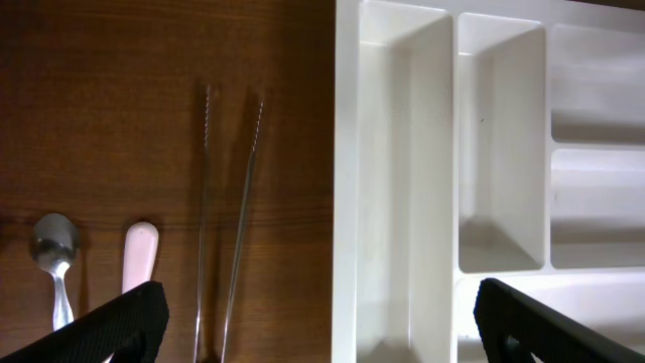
Measured at the fingertips, my distance to the spoon at pixel (54, 242) is 233 mm.
The distance between the lens and the thin metal utensil at pixel (252, 156) is 261 mm.
With the gripper as reference, the thin metal utensil at pixel (252, 156) sits to the left.
